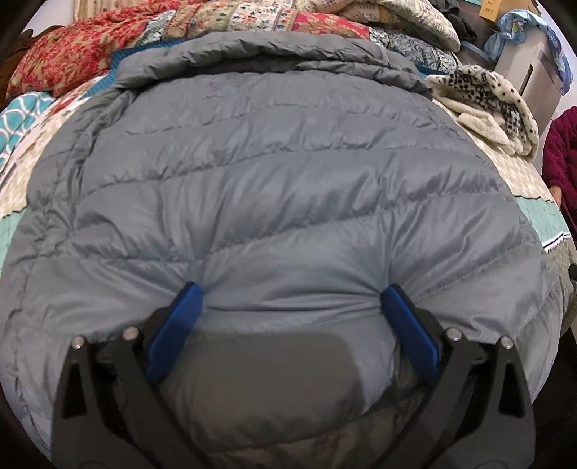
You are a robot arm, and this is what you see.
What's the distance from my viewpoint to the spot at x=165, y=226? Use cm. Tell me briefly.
Looks like 9.9 centimeters.
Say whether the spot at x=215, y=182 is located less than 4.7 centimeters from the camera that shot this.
no
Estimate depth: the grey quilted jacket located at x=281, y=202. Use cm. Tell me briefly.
The grey quilted jacket located at x=281, y=202 sits about 10.1 centimeters away.
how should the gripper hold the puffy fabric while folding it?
pinch it gently, without snagging it
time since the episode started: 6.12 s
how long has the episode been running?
6.12 s
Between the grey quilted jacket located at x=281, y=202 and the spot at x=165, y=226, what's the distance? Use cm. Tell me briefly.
About 6.0 centimeters, straight-line.
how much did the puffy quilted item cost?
i can't tell its price from the photo.
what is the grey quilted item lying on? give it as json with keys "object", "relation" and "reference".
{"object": "grey quilted item", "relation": "on", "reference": "patterned fabric"}
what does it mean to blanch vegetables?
boil them briefly, then cool in ice water
